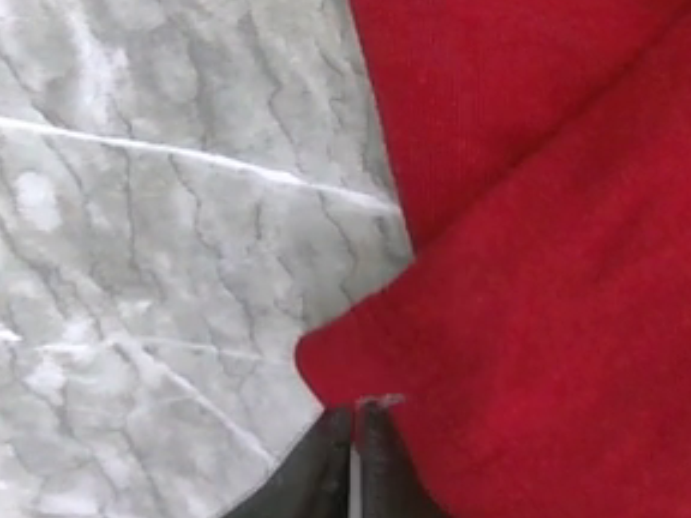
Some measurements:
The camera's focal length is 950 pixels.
Could you estimate how far the surface at x=221, y=219 is from the camera (centimetres)? Answer: 15.7
Tell me how far into the scene the surface at x=680, y=142 sits, measured from the camera. Give it in centimetres. Answer: 13.3
Depth check: is the surface at x=382, y=461 in front of the surface at x=615, y=238 from the camera's point of view? Reply YES or NO. Answer: YES.
checking depth order, the surface at x=243, y=416 or the surface at x=161, y=1 nearer the camera? Answer: surface at x=161, y=1
Distance between the surface at x=615, y=238 and the surface at x=293, y=286 please
Give it in centimetres. Answer: 5.4
Please estimate how far the surface at x=382, y=461 lies from the surface at x=221, y=219. Give it in centimetres. Answer: 5.7
